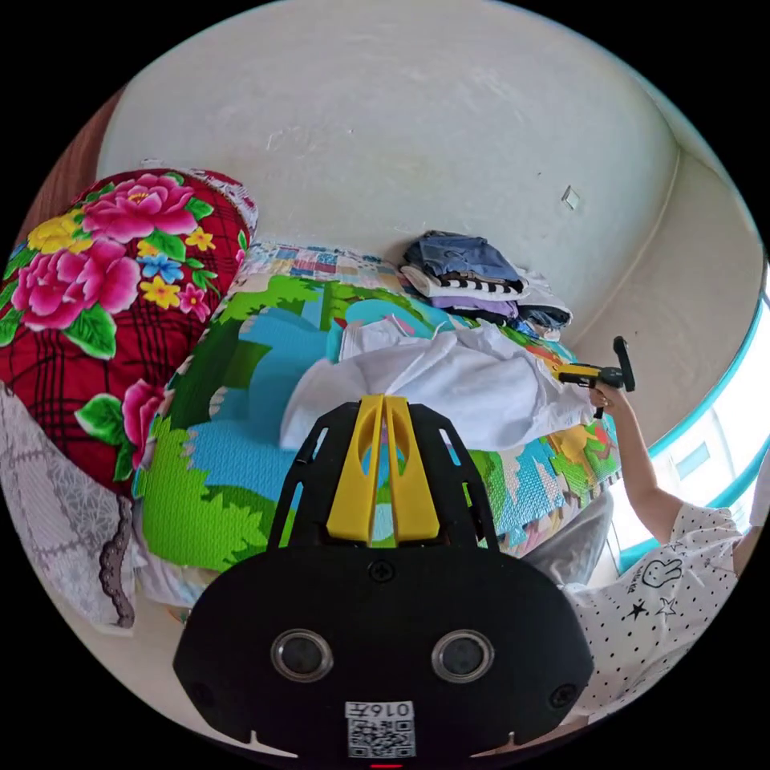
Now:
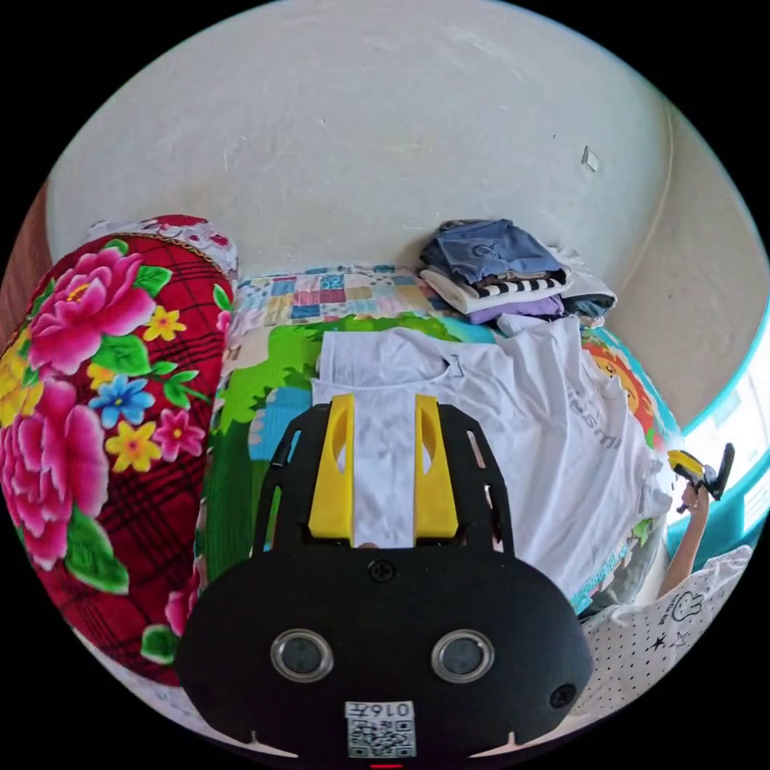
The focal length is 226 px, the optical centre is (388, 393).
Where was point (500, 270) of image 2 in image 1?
[462, 269]
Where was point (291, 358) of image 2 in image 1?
[285, 293]
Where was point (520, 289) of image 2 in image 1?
[478, 287]
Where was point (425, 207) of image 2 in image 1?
[415, 216]
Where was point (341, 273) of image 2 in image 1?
[336, 254]
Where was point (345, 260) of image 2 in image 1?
[341, 245]
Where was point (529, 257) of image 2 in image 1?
[492, 265]
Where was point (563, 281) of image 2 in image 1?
[519, 291]
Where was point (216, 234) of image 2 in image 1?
[247, 197]
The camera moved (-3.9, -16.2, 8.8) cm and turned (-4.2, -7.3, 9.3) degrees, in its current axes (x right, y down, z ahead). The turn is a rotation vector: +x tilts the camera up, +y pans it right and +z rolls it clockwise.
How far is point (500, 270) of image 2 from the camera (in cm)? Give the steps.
In image 1: (462, 269)
Lens distortion: too large to triangulate
Estimated depth ≈ 46.2 cm
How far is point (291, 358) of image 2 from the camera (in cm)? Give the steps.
In image 1: (285, 293)
Lens distortion: too large to triangulate
Estimated depth ≈ 38.5 cm
